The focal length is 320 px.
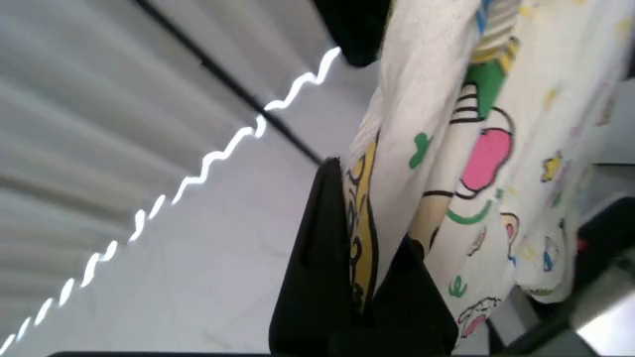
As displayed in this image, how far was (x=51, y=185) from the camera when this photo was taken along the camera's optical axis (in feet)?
4.464

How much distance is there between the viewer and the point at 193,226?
4.951 feet

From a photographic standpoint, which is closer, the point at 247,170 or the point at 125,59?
the point at 125,59

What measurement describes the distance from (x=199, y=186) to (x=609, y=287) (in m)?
1.556

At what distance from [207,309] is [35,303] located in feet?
4.104

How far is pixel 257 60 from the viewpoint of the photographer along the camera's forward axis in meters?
1.438

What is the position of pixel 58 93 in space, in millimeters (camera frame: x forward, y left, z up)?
(1116, 898, 312)

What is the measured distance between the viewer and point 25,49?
0.976 meters

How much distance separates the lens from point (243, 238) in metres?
1.353

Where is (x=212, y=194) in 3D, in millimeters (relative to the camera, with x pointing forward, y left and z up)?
(1522, 479, -60)

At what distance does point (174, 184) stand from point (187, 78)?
0.596 meters

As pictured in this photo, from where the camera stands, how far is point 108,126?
1.314m

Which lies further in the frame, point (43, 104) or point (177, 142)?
point (177, 142)

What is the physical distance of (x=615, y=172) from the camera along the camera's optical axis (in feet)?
2.100

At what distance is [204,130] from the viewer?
5.120 ft

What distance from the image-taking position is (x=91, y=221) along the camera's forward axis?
5.179 ft

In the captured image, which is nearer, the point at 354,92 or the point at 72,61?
the point at 72,61

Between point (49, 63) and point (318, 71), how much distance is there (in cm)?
101.0

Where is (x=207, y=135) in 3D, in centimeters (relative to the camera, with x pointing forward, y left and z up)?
(159.2, 52.7, 23.2)

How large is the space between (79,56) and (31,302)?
59.90 inches

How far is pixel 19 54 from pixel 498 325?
148.3 cm
